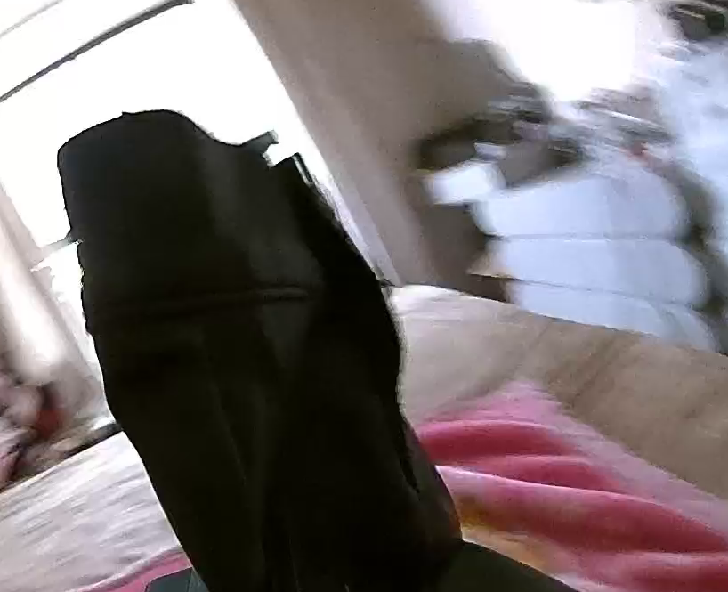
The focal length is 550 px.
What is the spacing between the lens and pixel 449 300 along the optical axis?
54.50 inches

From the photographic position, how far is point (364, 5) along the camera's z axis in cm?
274.1

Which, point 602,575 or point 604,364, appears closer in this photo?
point 602,575

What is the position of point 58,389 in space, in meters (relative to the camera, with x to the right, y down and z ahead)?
(-1.481, 0.423, 2.336)

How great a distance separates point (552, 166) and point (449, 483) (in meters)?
1.790

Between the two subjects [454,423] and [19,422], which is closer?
[454,423]

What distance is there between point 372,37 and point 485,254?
129.6 centimetres

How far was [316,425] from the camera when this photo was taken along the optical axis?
97 mm

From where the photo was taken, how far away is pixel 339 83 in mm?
2699

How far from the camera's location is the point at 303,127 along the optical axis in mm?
2634

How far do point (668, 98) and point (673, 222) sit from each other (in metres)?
0.317

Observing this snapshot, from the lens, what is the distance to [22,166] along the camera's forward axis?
2.598m

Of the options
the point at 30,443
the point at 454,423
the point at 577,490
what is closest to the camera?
the point at 577,490

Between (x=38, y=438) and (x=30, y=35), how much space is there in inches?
90.21

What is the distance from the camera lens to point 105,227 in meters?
0.078

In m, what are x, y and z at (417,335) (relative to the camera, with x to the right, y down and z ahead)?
(0.121, 0.085, 1.219)

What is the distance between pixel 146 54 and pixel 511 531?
321.5 centimetres

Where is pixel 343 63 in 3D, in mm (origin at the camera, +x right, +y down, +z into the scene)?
(-57, -1231, 2713)

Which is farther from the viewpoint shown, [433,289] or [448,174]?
[448,174]

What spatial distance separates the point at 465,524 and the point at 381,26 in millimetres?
2839

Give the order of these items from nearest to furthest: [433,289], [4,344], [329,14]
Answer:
[433,289] < [4,344] < [329,14]

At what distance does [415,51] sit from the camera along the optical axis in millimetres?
2783

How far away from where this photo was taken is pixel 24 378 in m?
2.238
